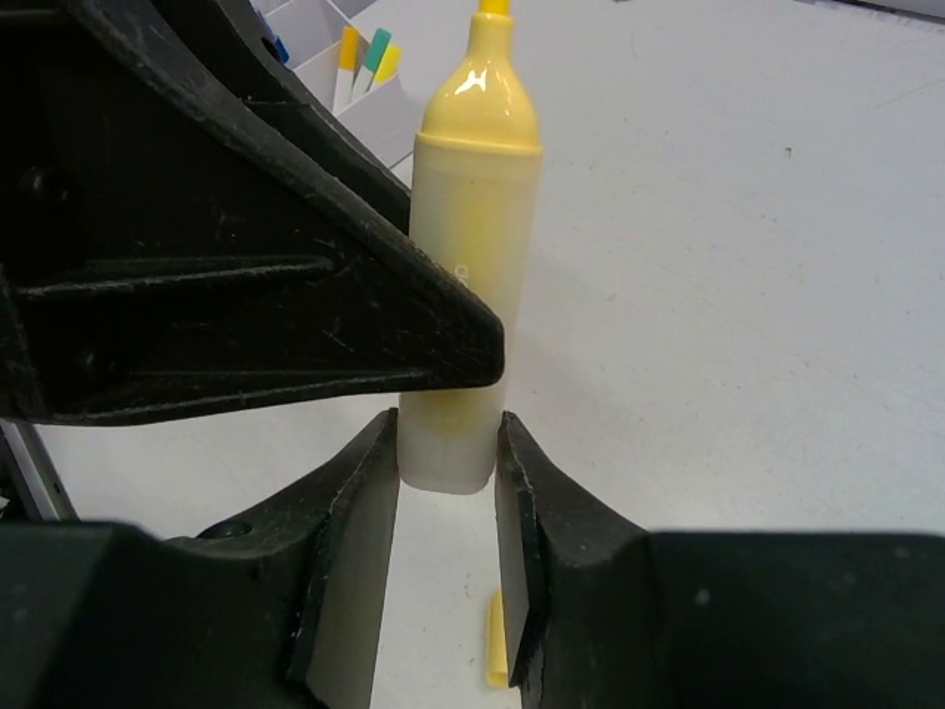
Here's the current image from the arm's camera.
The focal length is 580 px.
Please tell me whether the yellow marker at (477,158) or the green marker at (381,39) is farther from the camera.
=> The green marker.
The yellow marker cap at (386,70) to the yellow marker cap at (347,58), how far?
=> Approximately 3.3 cm.
